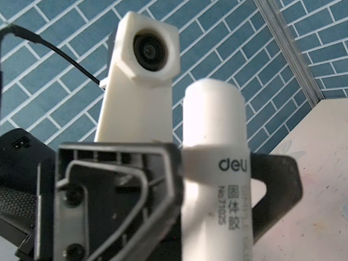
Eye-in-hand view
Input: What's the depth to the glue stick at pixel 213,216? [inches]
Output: About 3 in from the camera.
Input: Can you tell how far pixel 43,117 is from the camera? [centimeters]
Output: About 62 cm.
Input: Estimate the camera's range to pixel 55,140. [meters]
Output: Pixel 55,140 sits about 0.63 m away.
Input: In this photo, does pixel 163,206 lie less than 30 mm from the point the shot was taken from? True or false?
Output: false
